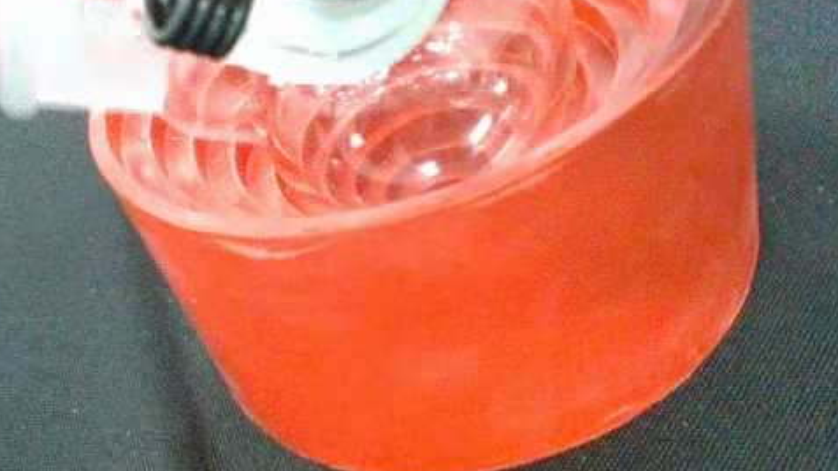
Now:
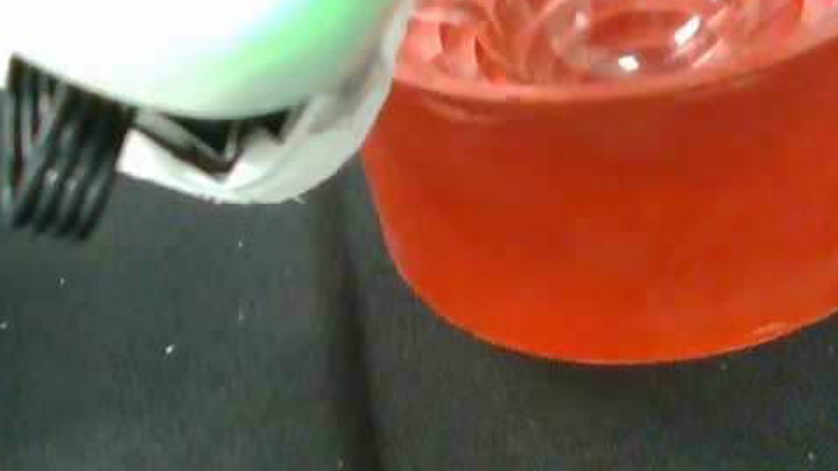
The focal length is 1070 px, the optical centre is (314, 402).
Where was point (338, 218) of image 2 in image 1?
[174, 365]
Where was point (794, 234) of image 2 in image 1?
[622, 317]
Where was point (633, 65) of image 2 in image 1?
[434, 171]
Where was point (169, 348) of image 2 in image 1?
out of view
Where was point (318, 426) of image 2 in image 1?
out of view
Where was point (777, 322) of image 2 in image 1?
[626, 405]
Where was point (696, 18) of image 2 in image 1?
[487, 115]
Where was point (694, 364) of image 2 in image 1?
[555, 461]
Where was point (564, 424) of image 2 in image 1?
out of view
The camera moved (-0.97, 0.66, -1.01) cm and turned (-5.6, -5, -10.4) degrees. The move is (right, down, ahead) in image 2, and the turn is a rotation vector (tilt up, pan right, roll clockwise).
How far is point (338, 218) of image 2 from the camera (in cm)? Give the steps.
Same point in image 1: (174, 365)
Lens distortion: small
With the camera's turn undone = (174, 365) rotated by (5.6, 5, 10.4) degrees = (285, 244)
Shift in x = 285 - 338 = -53 px
Pixels from centre = 285 - 314 = -29 px
Depth = (focal length × move right - pixels from centre × move ahead) / shift = (1070 × (-0.97) - (-29) × (-1.01)) / (-53) = (-1037.9 - 29.29) / (-53) = -1067.19 / (-53) = 20.1 cm
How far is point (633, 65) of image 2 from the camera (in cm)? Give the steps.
Same point in image 1: (434, 171)
Lens distortion: small
With the camera's turn undone = (434, 171) rotated by (5.6, 5, 10.4) degrees = (585, 90)
Shift in x = 585 - 633 = -48 px
Pixels from centre = 585 - 314 = 271 px
Depth = (focal length × move right - pixels from centre × move ahead) / shift = (1070 × (-0.97) - 271 × (-1.01)) / (-48) = (-1037.9 - (-273.71)) / (-48) = -764.19 / (-48) = 15.9 cm
